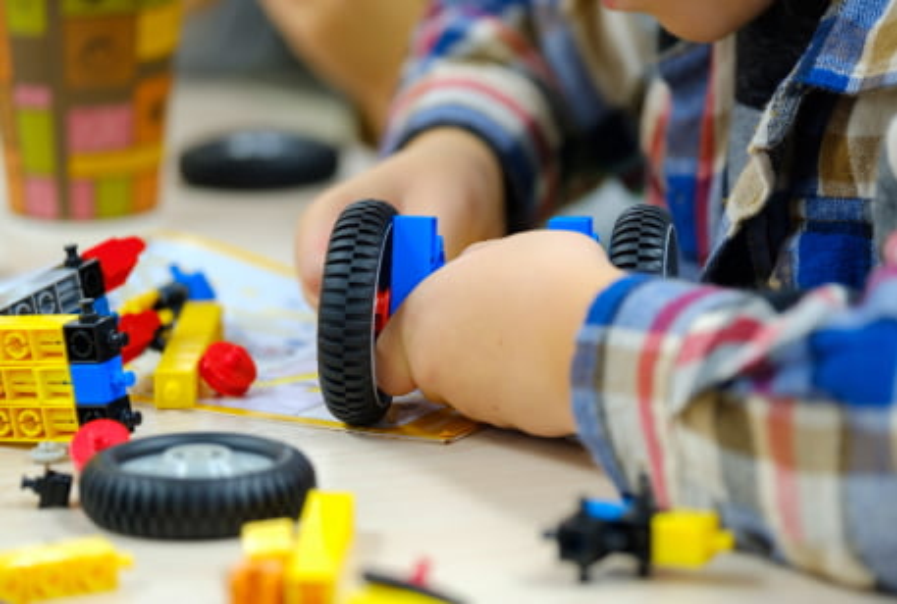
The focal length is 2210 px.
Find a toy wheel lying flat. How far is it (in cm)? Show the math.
Location: (193, 485)
Edges: (79, 491), (313, 477)
Size in the image = √((313 - 79)² + (491 - 477)²) = 234 px
True size ≈ 7.1 cm
Distance from the camera = focal length · true size / size in the image = 2210 · 7.1 / 234 = 67.1 cm
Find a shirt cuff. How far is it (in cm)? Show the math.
Location: (627, 379)
Edges: (621, 493), (633, 275)
Size in the image = √((633 - 621)² + (493 - 275)²) = 218 px
True size ≈ 6.7 cm
Distance from the camera = focal length · true size / size in the image = 2210 · 6.7 / 218 = 67.9 cm
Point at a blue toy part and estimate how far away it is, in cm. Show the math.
Location: (413, 255)
Edges: (393, 312), (424, 216)
Size in the image = √((424 - 393)² + (312 - 216)²) = 101 px
True size ≈ 3.5 cm
Distance from the camera = focal length · true size / size in the image = 2210 · 3.5 / 101 = 76.6 cm
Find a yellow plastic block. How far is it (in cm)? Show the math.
Location: (185, 355)
Edges: (163, 408), (207, 302)
Size in the image = √((207 - 163)² + (408 - 302)²) = 115 px
True size ≈ 4.3 cm
Distance from the camera = focal length · true size / size in the image = 2210 · 4.3 / 115 = 82.6 cm
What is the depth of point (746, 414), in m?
0.65
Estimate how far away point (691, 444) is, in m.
0.66
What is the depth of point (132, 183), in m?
1.09
